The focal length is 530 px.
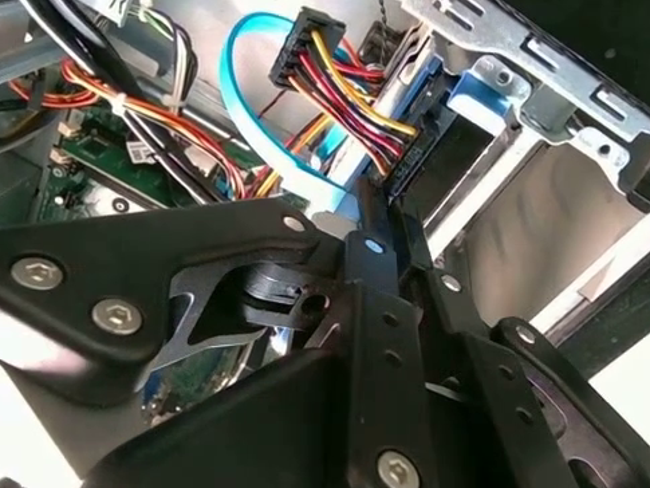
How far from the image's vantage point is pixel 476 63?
0.140m

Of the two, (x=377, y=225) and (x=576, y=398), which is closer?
(x=576, y=398)

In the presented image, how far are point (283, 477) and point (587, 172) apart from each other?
205mm

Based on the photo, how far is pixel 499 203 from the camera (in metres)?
0.309

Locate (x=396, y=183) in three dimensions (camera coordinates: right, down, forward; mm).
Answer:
(22, -18, 161)

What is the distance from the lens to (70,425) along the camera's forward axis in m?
0.069

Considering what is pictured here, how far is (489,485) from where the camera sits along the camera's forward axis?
75mm

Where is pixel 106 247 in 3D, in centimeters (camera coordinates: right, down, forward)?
(-3.4, 0.1, 8.4)

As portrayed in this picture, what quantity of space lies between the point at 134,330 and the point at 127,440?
0.015 meters

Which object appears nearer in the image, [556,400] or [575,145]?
[556,400]

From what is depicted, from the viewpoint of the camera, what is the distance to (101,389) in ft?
0.233

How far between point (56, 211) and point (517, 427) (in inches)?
14.23

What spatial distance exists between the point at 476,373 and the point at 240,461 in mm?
45

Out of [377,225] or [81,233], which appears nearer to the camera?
[81,233]

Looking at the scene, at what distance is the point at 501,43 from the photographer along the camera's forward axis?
0.126 meters

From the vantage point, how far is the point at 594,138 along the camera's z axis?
144mm

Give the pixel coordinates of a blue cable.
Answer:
(229,75)

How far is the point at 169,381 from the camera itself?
1.434 feet
